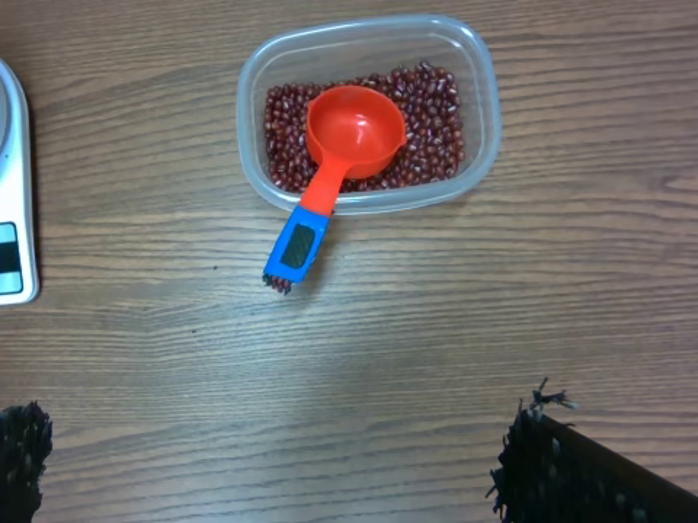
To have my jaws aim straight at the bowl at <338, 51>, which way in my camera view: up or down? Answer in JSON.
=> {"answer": "up"}
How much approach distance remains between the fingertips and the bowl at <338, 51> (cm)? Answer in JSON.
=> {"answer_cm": 26.7}
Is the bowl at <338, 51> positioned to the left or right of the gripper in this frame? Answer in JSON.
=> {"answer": "right"}
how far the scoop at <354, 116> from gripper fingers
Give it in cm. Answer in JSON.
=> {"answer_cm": 27.8}
